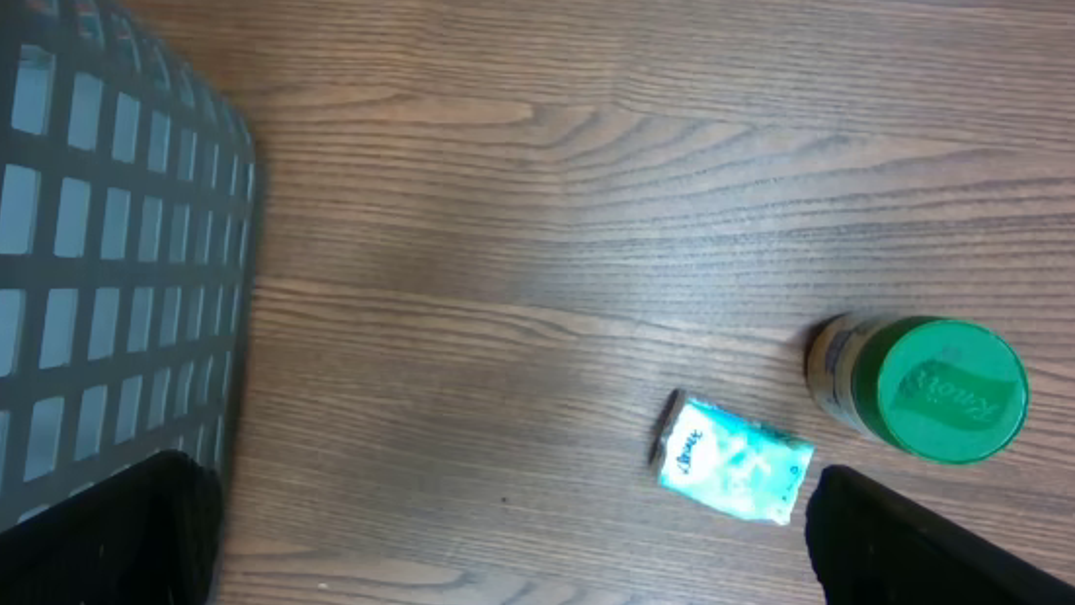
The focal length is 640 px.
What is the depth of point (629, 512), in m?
0.374
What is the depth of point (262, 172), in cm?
39.9
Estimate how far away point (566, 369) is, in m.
0.379
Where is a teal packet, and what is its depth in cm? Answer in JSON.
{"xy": [728, 461], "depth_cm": 34.3}
